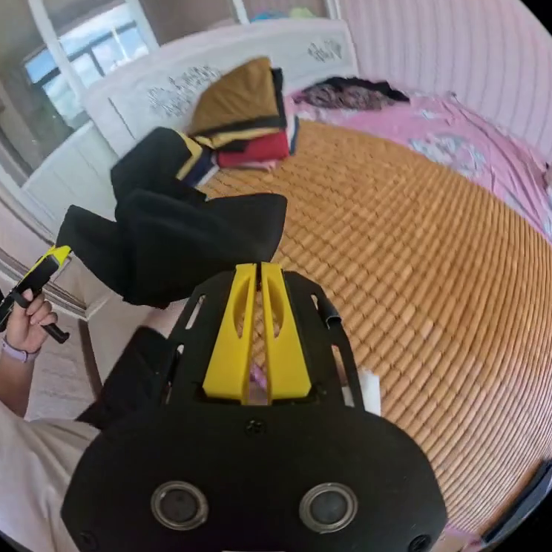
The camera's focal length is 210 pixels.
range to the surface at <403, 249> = 0.42 metres.
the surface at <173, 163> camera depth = 0.54 metres.
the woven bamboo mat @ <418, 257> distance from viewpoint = 0.40 metres.
